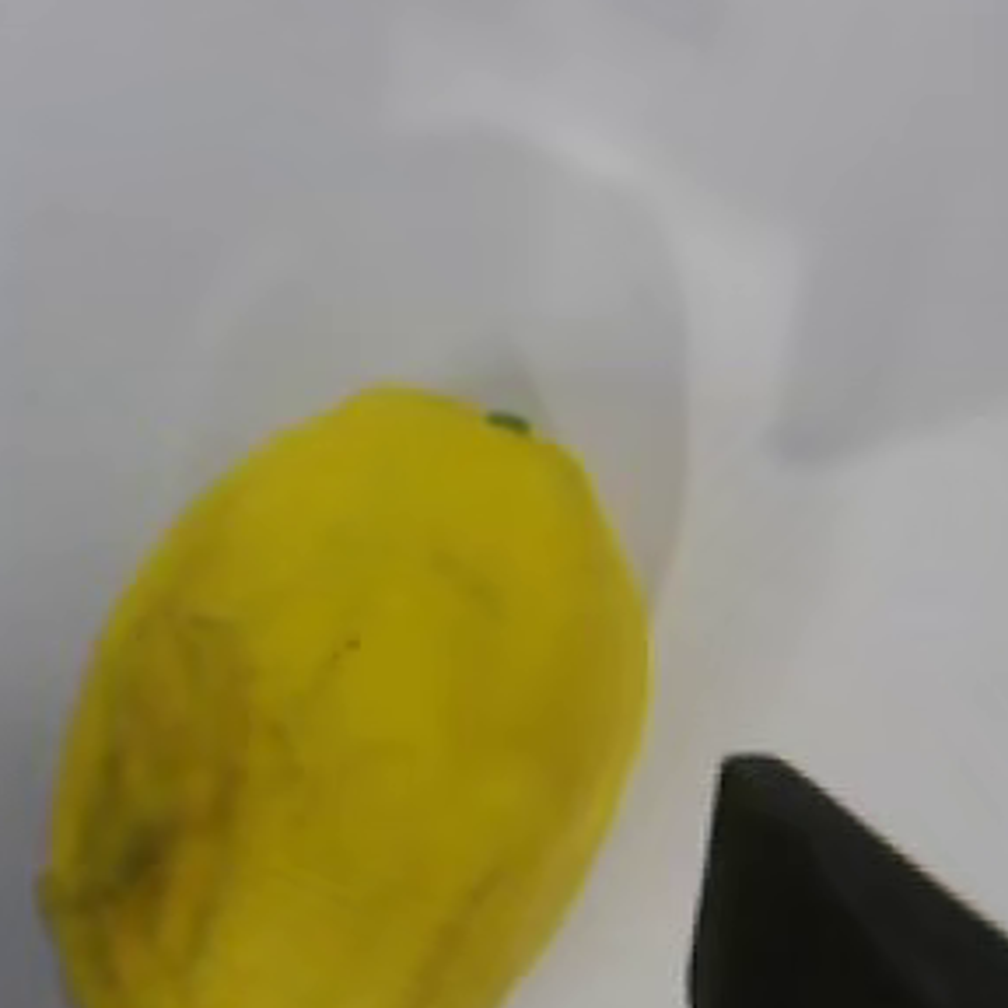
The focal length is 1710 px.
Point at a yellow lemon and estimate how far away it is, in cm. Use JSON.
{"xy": [355, 733], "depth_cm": 13.6}
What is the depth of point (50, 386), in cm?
18.7
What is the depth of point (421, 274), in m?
0.17
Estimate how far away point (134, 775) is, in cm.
14.8
